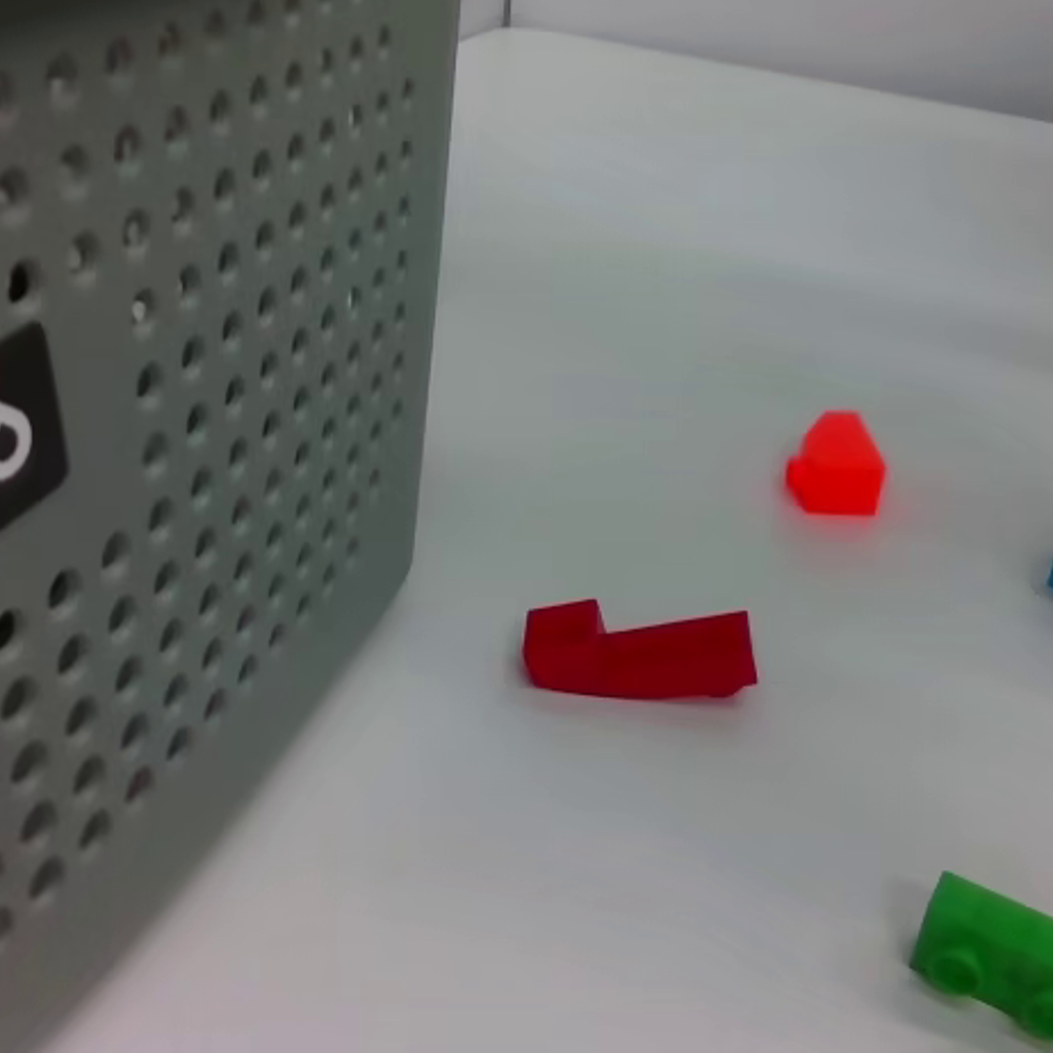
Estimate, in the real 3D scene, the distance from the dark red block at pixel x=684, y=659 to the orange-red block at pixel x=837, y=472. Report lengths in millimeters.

97 mm

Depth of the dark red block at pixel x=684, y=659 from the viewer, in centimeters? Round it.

29 cm

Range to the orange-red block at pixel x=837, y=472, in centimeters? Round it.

36 cm

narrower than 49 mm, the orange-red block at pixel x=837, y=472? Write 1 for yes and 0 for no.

1

